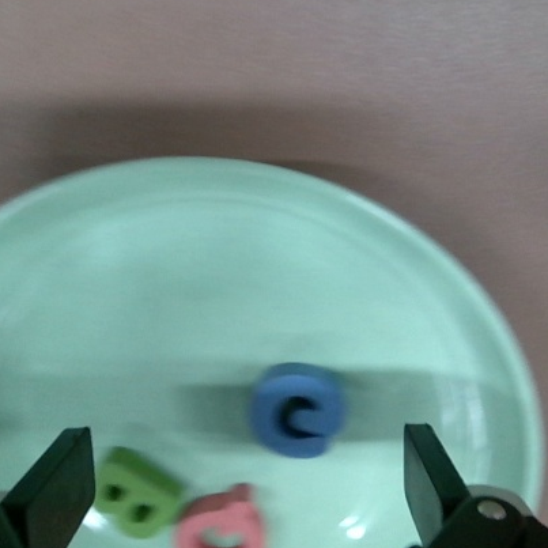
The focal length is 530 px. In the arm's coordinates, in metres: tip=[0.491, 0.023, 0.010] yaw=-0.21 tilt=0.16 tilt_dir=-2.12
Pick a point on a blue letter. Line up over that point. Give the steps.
Blue letter: pixel (297, 408)
Spot straight below the gripper: (250, 424)
Offset right in the picture ~ 0.014 m
Offset up in the picture ~ 0.005 m
Picture right, in the arm's axes = (cos(yaw), sin(yaw)) = (cos(-0.21), sin(-0.21)) = (0.978, -0.208)
Picture up, in the arm's axes = (-sin(yaw), cos(yaw)) = (0.208, 0.978)
Move = offset right * picture right + offset up * picture up = 0.014 * (0.978, -0.208) + 0.005 * (0.208, 0.978) = (0.015, 0.002) m
Target = tip + move = (0.491, 0.023) + (0.015, 0.002) = (0.506, 0.025) m
Length of the move = sqrt(0.015**2 + 0.002**2) = 0.015 m
Lined up before the move (within 0.02 m)? 0.015 < 0.02, so yes
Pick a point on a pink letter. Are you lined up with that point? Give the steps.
Pink letter: pixel (222, 526)
Spot straight below the gripper: (250, 424)
Offset right in the picture ~ -0.011 m
Offset up in the picture ~ -0.043 m
Picture right, in the arm's axes = (cos(yaw), sin(yaw)) = (cos(-0.21), sin(-0.21)) = (0.978, -0.208)
Picture up, in the arm's axes = (-sin(yaw), cos(yaw)) = (0.208, 0.978)
Move = offset right * picture right + offset up * picture up = -0.011 * (0.978, -0.208) + (-0.043) * (0.208, 0.978) = (-0.020, -0.040) m
Target = tip + move = (0.491, 0.023) + (-0.020, -0.040) = (0.471, -0.017) m
Length of the move = sqrt((-0.020)**2 + (-0.040)**2) = 0.045 m
Lined up (within 0.02 m)? 0.045 >= 0.02, so no
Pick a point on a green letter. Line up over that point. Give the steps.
Green letter: pixel (136, 491)
Spot straight below the gripper: (250, 424)
Offset right in the picture ~ -0.040 m
Offset up in the picture ~ -0.027 m
Picture right, in the arm's axes = (cos(yaw), sin(yaw)) = (cos(-0.21), sin(-0.21)) = (0.978, -0.208)
Picture up, in the arm's axes = (-sin(yaw), cos(yaw)) = (0.208, 0.978)
Move = offset right * picture right + offset up * picture up = -0.040 * (0.978, -0.208) + (-0.027) * (0.208, 0.978) = (-0.045, -0.018) m
Target = tip + move = (0.491, 0.023) + (-0.045, -0.018) = (0.446, 0.005) m
Length of the move = sqrt((-0.045)**2 + (-0.018)**2) = 0.048 m
Lined up before the move (within 0.02 m)? 0.048 >= 0.02, so no
